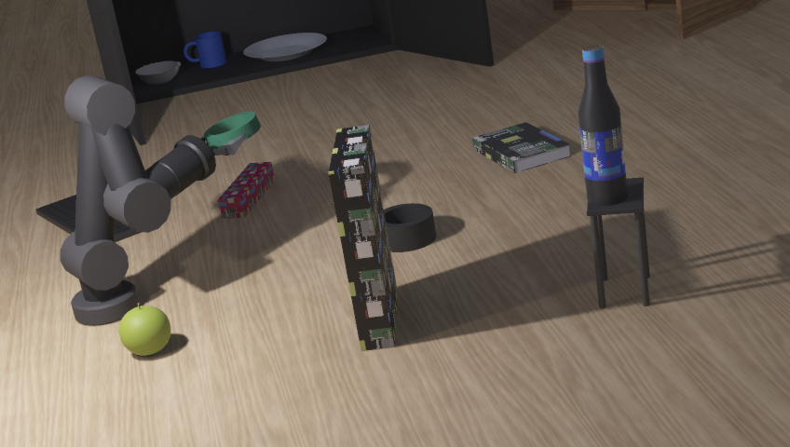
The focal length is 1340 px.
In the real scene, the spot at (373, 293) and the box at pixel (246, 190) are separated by 71cm, point to point.
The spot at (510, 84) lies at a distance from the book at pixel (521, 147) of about 51cm.
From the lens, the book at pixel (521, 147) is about 265cm away.
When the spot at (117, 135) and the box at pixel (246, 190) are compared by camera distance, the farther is the box at pixel (246, 190).
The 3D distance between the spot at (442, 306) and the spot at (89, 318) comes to 60cm.
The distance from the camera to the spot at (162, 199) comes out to 218cm.
